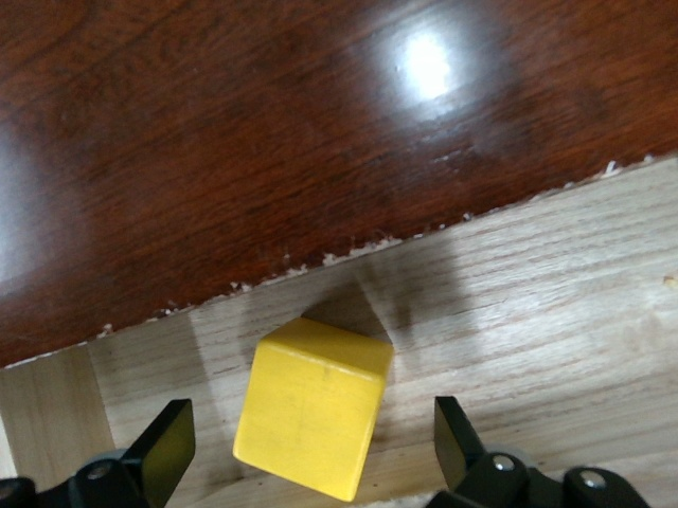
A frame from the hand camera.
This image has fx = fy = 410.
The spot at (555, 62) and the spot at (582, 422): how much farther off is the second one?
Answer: Approximately 80 millimetres
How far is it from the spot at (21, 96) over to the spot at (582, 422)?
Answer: Approximately 245 millimetres
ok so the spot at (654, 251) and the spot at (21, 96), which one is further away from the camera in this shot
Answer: The spot at (654, 251)
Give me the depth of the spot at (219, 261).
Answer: Approximately 115 millimetres
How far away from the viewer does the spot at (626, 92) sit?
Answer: Approximately 93 millimetres
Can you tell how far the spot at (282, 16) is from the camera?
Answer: Approximately 110 millimetres
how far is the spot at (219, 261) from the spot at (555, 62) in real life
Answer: Approximately 99 millimetres
